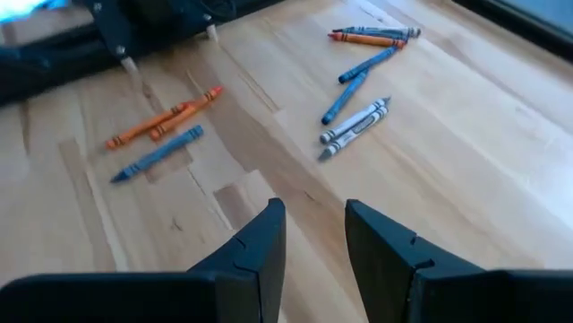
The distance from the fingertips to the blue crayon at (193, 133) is 0.20 metres.
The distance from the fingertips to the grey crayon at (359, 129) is 0.18 metres.
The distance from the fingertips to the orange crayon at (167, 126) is 0.23 metres.
